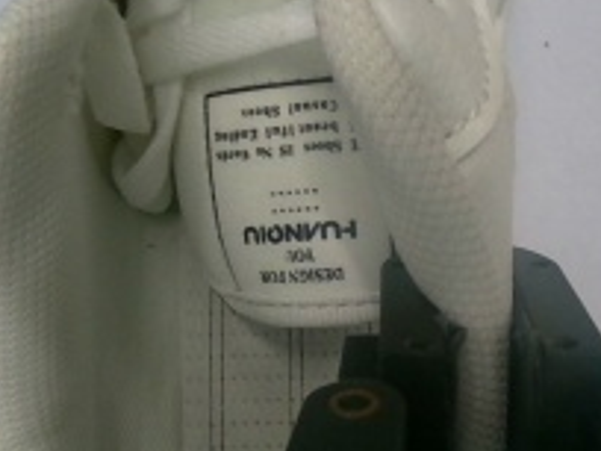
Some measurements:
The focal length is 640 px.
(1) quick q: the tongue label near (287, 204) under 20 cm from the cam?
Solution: yes
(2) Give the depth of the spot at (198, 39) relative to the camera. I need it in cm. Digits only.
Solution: 13
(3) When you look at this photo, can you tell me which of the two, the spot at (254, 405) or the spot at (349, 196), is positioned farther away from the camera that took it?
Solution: spot at (254, 405)
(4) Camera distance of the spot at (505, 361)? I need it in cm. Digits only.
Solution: 8
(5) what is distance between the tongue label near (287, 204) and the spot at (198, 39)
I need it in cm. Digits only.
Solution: 3
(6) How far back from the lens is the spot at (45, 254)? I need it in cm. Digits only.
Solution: 10
